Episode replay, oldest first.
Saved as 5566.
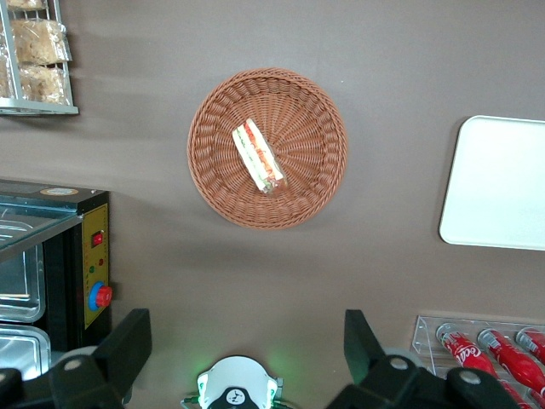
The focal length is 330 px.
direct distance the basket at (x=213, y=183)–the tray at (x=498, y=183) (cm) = 58.3
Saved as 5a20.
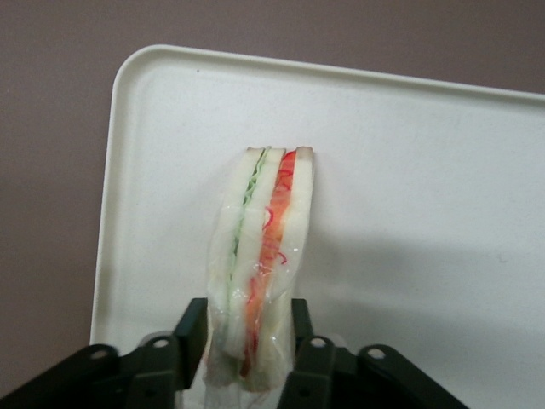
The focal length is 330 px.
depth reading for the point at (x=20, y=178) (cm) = 24.7
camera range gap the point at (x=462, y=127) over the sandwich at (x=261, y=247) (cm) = 6.3
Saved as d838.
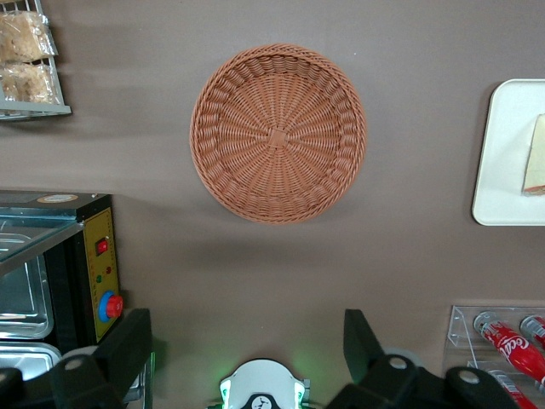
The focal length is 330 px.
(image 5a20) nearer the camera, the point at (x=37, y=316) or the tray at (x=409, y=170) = tray at (x=409, y=170)
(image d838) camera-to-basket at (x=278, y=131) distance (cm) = 58.7
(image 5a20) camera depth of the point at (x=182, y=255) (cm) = 24.1
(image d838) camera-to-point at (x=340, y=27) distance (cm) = 55.3
